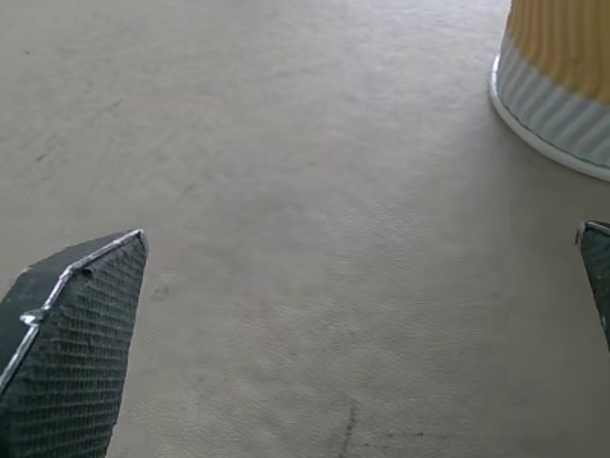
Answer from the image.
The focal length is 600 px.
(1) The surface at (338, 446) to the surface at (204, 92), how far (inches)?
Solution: approx. 4.4 in
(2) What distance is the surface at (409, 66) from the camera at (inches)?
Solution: approx. 6.8 in
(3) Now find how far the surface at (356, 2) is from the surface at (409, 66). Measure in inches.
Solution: approx. 1.6 in
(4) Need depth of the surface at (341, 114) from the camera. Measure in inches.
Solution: approx. 6.5 in
